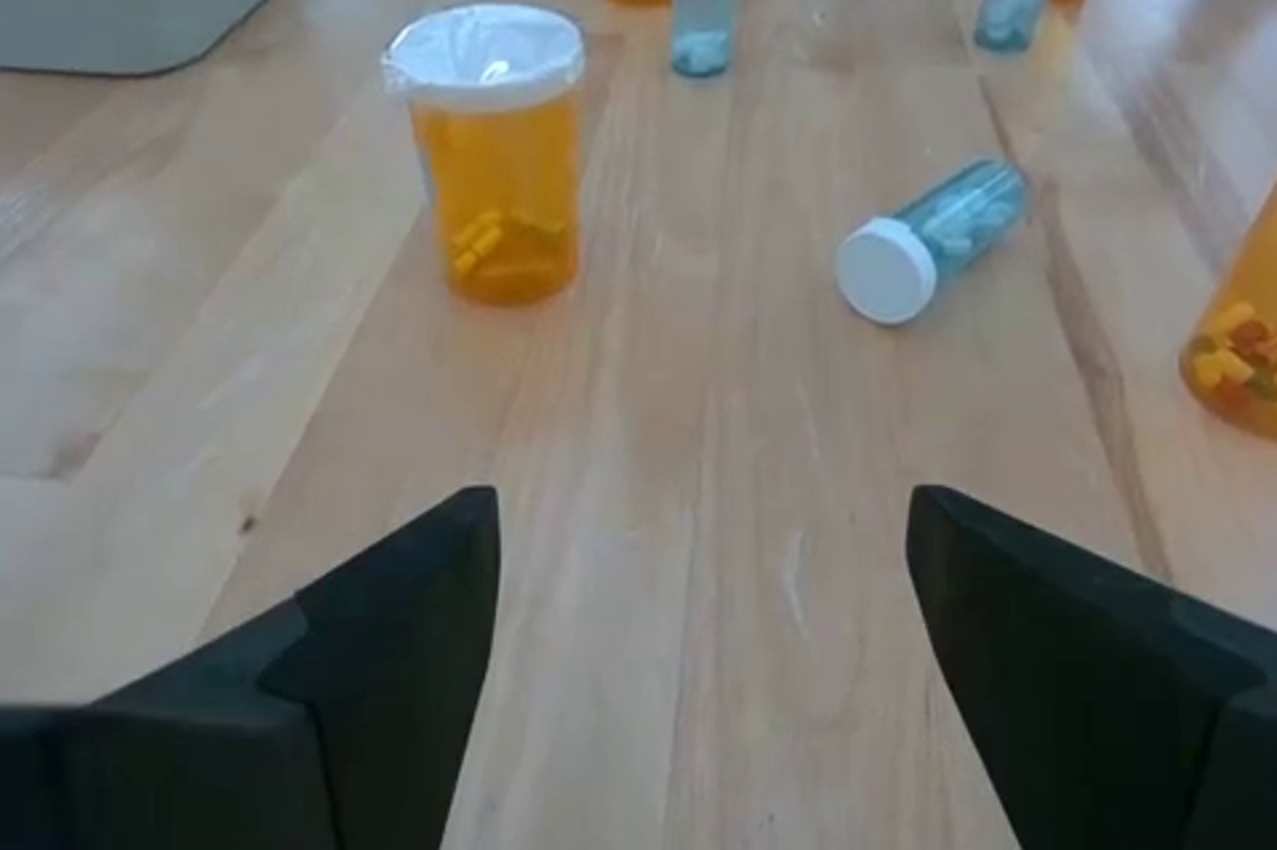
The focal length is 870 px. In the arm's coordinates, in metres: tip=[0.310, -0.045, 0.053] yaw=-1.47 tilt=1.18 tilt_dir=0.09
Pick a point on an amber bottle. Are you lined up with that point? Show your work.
Amber bottle: pixel (491, 145)
Going straight down, the gripper lands at: (681, 747)
Offset right in the picture ≈ -0.044 m
Offset up in the picture ≈ 0.115 m
Picture right, in the arm's axes = (cos(yaw), sin(yaw)) = (cos(-1.47), sin(-1.47)) = (0.101, -0.995)
Picture up, in the arm's axes = (-sin(yaw), cos(yaw)) = (0.995, 0.101)
Move = offset right · picture right + offset up · picture up = -0.044 · (0.101, -0.995) + 0.115 · (0.995, 0.101) = (0.110, 0.055) m
Goal = tip + move = (0.310, -0.045) + (0.110, 0.055) = (0.420, 0.010) m
Distance to move = √(0.110² + 0.055²) = 0.123 m
Lined up (within 0.02 m)? 0.123 ≥ 0.02, so no
